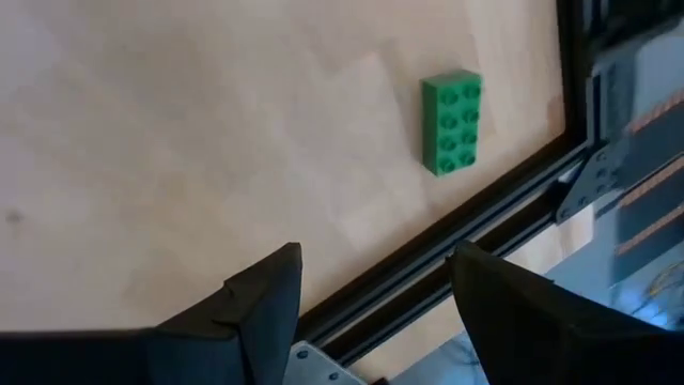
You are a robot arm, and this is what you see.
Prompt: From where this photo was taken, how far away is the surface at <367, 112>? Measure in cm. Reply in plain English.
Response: Looking through the camera, the surface at <367, 112> is about 21.5 cm away.

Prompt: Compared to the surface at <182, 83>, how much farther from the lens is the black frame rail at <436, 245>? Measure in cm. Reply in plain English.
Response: Relative to the surface at <182, 83>, the black frame rail at <436, 245> is further back by 10.6 cm.

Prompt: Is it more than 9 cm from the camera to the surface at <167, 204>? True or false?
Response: true

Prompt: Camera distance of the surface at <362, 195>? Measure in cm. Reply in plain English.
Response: From the lens, the surface at <362, 195> is about 24.8 cm away.

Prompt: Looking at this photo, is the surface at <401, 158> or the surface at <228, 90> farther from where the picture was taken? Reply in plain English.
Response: Of the surface at <401, 158> and the surface at <228, 90>, the more remote from the camera is the surface at <401, 158>.

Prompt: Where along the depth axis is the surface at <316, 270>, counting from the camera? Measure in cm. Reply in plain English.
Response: The surface at <316, 270> appears at a camera distance of 27.0 cm.

